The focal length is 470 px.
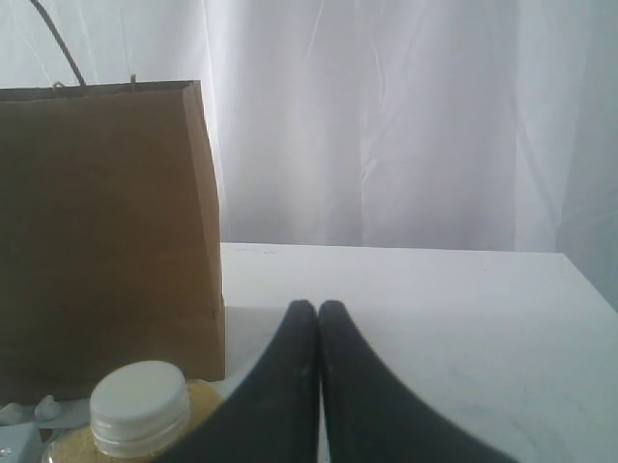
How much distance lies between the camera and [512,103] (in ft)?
2.386

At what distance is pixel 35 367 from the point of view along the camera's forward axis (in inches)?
16.72

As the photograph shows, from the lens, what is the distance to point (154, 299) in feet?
1.301

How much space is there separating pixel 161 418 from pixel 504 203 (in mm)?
708

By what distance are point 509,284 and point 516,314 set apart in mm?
84

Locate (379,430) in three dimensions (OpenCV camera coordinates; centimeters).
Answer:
(1.0, 3.0, 6.5)

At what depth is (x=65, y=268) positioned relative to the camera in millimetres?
379

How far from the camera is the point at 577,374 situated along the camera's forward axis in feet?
1.497

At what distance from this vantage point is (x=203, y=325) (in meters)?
0.434

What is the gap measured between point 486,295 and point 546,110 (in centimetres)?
31.1

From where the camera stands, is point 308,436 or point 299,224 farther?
point 299,224

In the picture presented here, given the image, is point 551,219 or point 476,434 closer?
point 476,434

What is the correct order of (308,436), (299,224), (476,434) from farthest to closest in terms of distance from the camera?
(299,224) → (476,434) → (308,436)

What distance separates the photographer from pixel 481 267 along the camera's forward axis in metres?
0.689

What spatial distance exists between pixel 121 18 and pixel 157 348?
23.68 inches

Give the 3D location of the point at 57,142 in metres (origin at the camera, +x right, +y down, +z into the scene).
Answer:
(-0.174, -0.049, 0.333)

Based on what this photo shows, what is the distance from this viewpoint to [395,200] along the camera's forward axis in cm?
81.7

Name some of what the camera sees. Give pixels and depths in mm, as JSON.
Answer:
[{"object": "yellow-grain bottle", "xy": [140, 399], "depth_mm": 203}]
